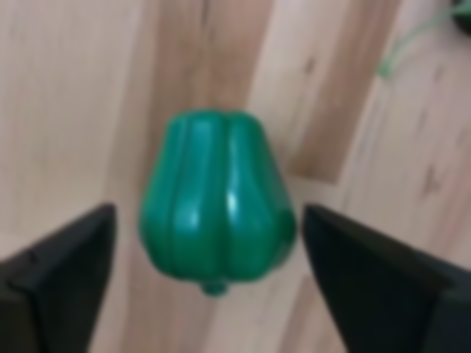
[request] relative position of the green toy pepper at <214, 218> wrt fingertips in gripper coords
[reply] Left by 0.2 cm, up by 0.9 cm, back by 1.4 cm.
